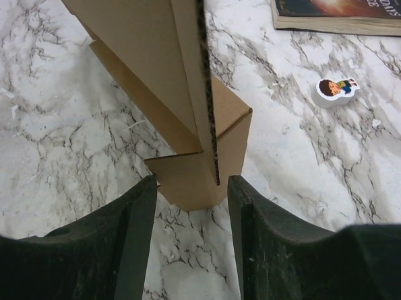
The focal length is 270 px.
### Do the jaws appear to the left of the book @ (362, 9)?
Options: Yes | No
Yes

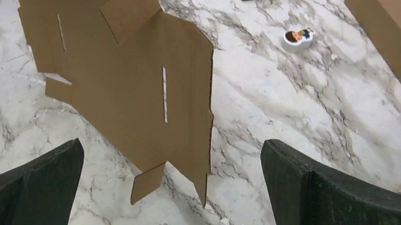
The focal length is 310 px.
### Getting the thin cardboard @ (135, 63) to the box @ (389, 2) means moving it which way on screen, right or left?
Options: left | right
right

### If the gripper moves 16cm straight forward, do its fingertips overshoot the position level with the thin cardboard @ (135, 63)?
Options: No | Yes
Yes

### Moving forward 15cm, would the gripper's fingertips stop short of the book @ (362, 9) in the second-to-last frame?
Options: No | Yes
Yes

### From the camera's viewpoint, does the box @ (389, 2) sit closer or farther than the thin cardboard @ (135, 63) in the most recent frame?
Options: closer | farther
farther

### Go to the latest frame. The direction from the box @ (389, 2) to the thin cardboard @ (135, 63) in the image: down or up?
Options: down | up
down

